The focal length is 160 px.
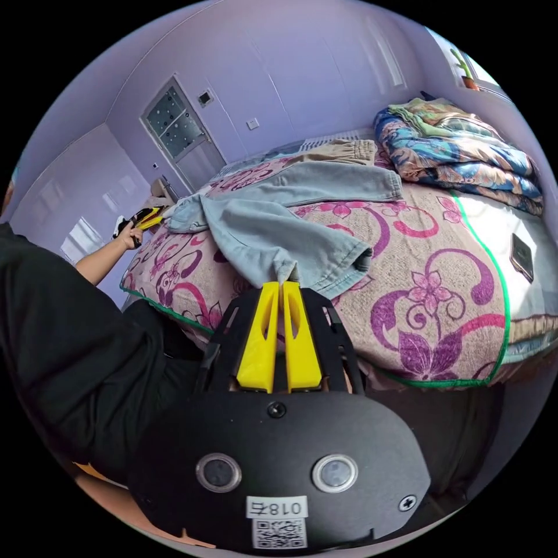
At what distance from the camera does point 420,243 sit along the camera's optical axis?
0.749ft

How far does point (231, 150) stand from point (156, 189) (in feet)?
4.762

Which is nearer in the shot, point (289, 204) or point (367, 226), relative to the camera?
point (367, 226)

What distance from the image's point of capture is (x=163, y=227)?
879 mm

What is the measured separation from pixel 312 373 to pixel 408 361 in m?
0.192

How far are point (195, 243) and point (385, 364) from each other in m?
0.625

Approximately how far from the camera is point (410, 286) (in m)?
0.198

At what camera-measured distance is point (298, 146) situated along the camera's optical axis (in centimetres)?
96.8

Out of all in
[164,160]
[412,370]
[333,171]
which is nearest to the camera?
[412,370]

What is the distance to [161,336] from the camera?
0.520 m

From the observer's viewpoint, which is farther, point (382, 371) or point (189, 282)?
point (189, 282)

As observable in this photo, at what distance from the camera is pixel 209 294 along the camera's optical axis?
367 mm

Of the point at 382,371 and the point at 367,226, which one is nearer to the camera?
the point at 382,371

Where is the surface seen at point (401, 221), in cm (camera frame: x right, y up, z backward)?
(25.3, 13.6, -27.7)

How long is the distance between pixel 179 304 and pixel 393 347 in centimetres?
50.2

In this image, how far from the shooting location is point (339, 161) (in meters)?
0.424

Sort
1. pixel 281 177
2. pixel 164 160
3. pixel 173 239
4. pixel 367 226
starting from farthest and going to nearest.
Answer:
pixel 164 160, pixel 173 239, pixel 281 177, pixel 367 226

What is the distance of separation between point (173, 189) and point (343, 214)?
2.610m

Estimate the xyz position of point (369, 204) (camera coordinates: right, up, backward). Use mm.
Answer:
(211, 193, -334)

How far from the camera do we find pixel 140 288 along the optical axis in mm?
572

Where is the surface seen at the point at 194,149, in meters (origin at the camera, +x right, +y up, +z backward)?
(-1.012, 1.586, -1.358)

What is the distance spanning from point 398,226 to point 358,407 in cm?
35.1

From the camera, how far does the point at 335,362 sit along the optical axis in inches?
2.56
